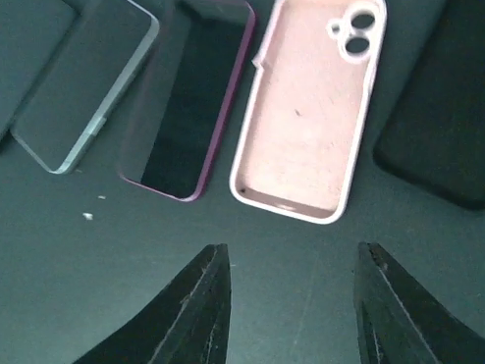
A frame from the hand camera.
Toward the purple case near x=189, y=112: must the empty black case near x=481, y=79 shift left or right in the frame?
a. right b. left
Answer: b.
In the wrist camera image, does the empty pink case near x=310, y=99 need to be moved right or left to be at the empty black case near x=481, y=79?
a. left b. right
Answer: b.
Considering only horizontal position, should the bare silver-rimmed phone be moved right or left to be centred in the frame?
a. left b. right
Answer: b.
